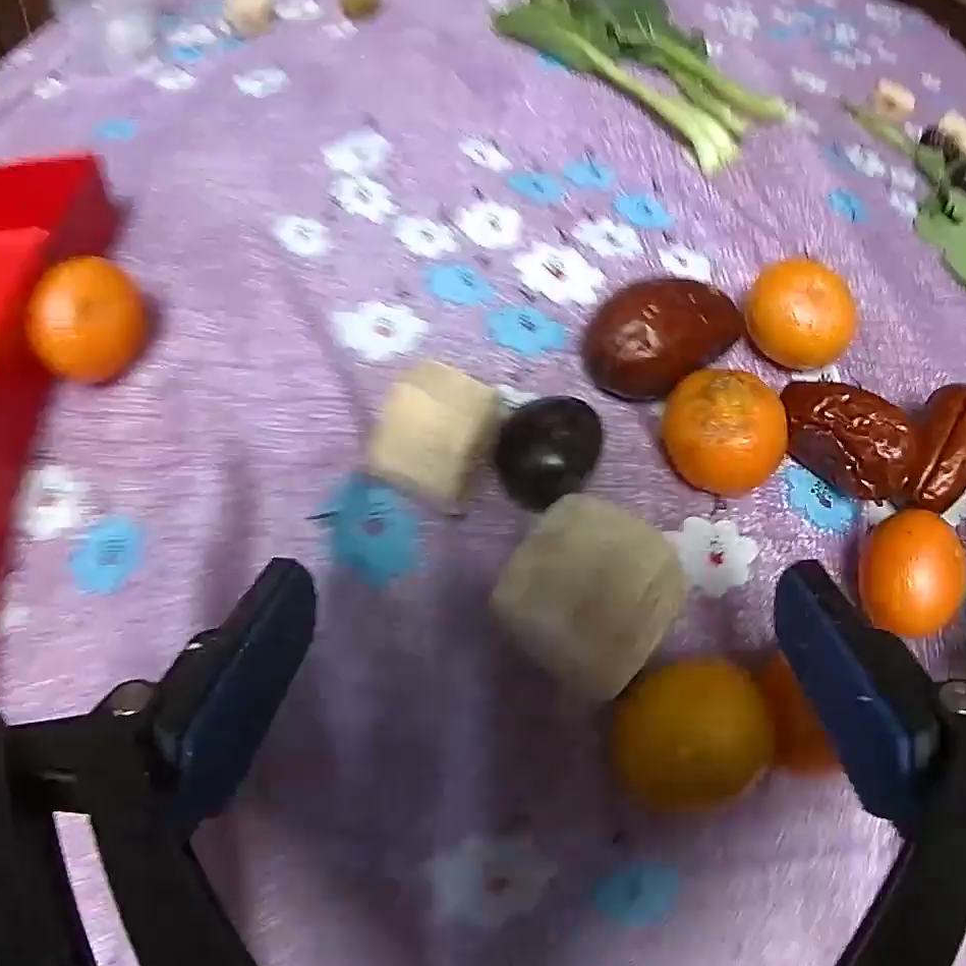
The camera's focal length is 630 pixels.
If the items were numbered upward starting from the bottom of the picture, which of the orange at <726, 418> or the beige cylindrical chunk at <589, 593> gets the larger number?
The orange
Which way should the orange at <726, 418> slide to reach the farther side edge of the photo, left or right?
Left
